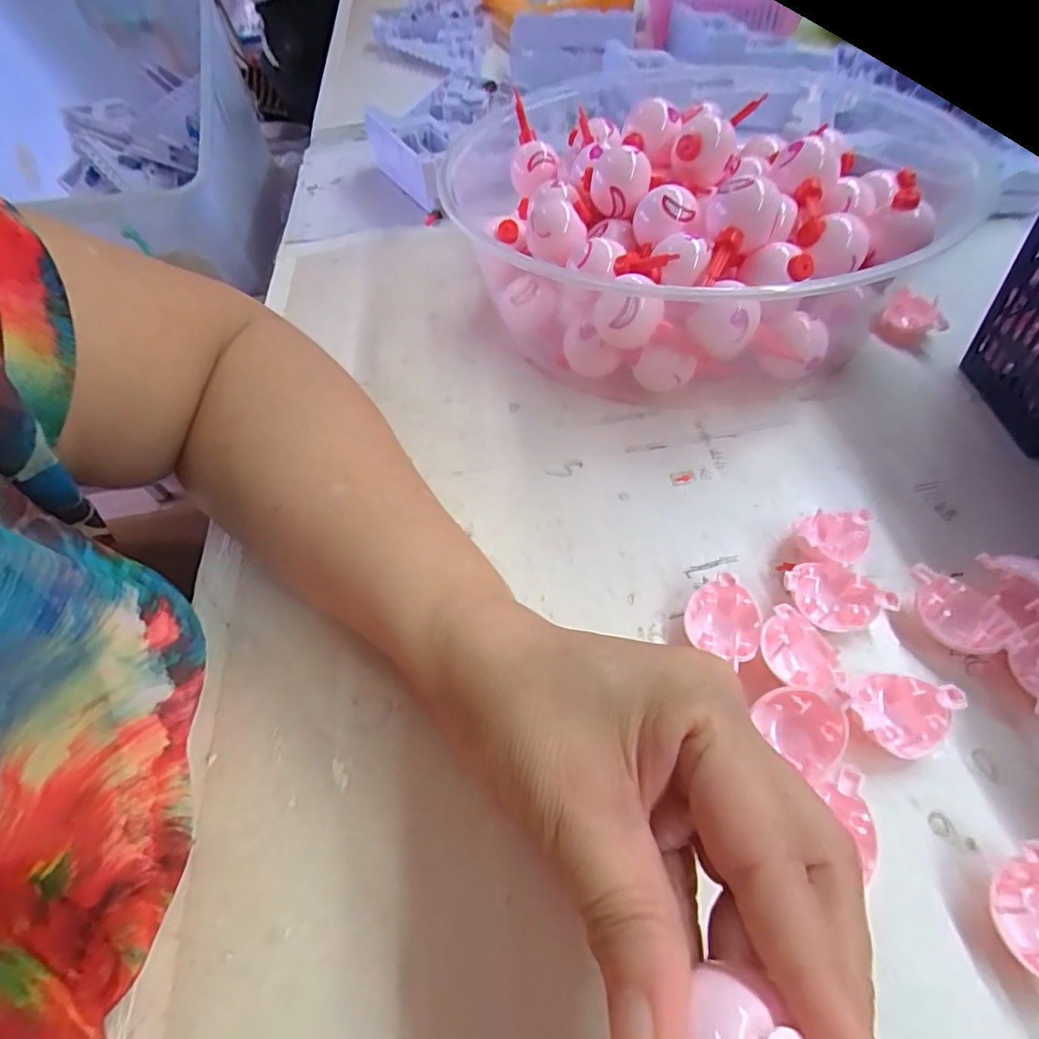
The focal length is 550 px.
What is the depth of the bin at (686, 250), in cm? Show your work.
Edges: (450, 217), (999, 165)
True size ≈ 35.4 cm
Apparent size = √((999 - 450)² + (217 - 165)²) = 551 px
Depth = focal length × true size / apparent size = 550 × 35.4 / 551 = 35.3 cm
